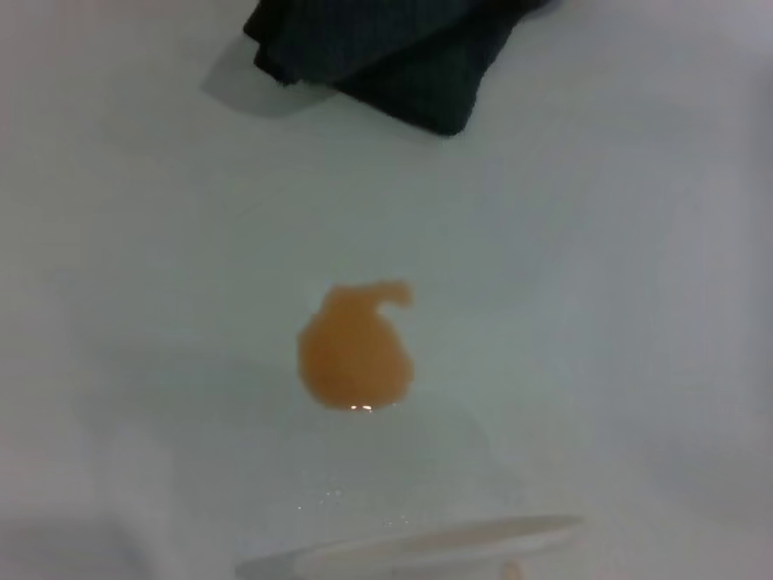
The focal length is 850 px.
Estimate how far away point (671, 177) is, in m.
0.316
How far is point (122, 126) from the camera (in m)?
0.277
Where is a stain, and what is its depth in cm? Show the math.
Position in the image: (357, 367)
Endpoints: (354, 285), (357, 409)
Span in pixels = sqrt((357 - 354)^2 + (409 - 285)^2) = 124 px
Physical span ≈ 4.1 cm
Depth = focal length * physical span / span in pixels = 850 * 4.1 / 124 = 28.1 cm
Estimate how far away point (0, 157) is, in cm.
26.5
